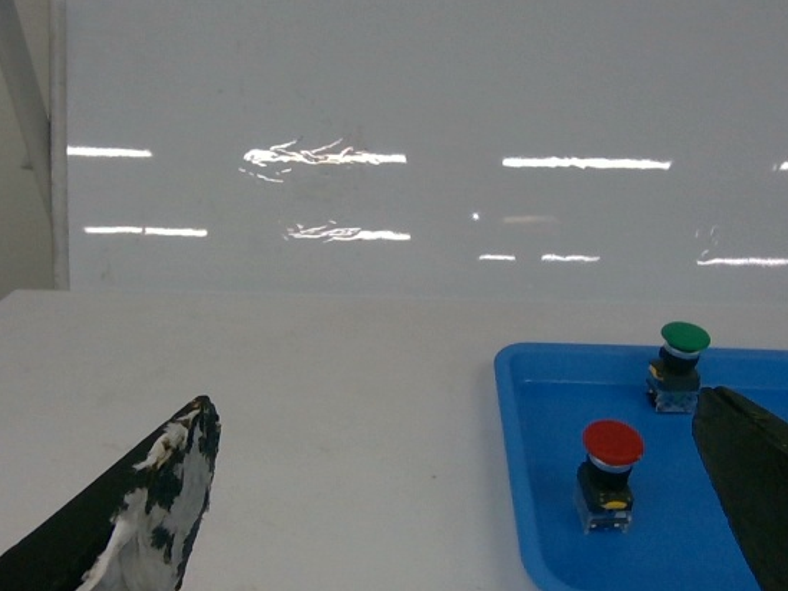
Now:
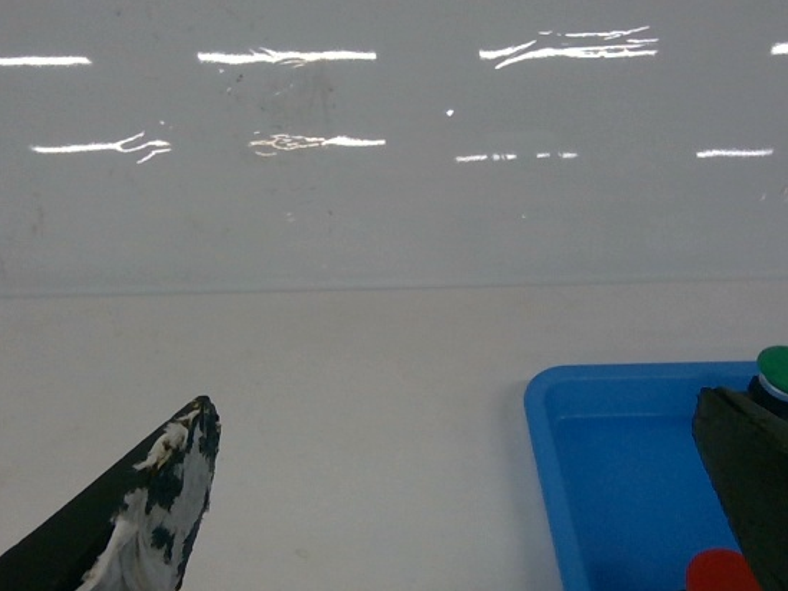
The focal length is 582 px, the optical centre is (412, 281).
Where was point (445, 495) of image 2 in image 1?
[431, 423]
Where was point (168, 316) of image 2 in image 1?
[230, 310]
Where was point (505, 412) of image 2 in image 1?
[482, 378]
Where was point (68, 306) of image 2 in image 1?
[154, 301]
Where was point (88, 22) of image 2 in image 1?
[198, 96]
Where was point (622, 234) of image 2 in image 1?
[584, 266]
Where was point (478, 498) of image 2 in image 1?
[456, 426]
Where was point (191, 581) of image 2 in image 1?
[244, 462]
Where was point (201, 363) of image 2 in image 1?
[254, 340]
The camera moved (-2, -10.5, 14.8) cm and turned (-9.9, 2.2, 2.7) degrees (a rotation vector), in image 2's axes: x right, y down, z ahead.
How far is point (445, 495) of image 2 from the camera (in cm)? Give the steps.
Match in image 1: (431, 423)
Lens distortion: small
Without the rotation = (431, 423) rotated by (9.9, -2.2, -2.7) degrees = (413, 319)
Disparity in y = 319 - 495 = -176 px
Pixels from centre = 319 - 281 = 38 px
Depth = (focal length * move down - pixels from centre * move ahead) / disparity = (582 * (-10.5) - 38 * 14.8) / (-176) = (-6111 - 562.4) / (-176) = -6673.4 / (-176) = 37.9 cm
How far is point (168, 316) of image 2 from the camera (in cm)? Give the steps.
Match in image 1: (230, 310)
Lens distortion: small
Without the rotation = (230, 310) rotated by (9.9, -2.2, -2.7) degrees = (203, 218)
Disparity in y = 218 - 316 = -98 px
Pixels from centre = 218 - 281 = -63 px
Depth = (focal length * move down - pixels from centre * move ahead) / disparity = (582 * (-10.5) - (-63) * 14.8) / (-98) = (-6111 - (-932.4)) / (-98) = -5178.6 / (-98) = 52.8 cm
